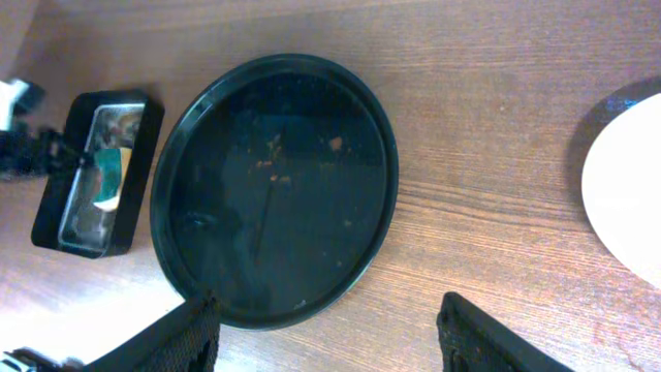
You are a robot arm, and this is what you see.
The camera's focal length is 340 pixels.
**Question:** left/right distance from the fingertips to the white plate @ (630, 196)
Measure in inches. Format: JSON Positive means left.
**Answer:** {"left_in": -10.9}

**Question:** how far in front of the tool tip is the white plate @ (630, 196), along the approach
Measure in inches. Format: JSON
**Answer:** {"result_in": 8.0}

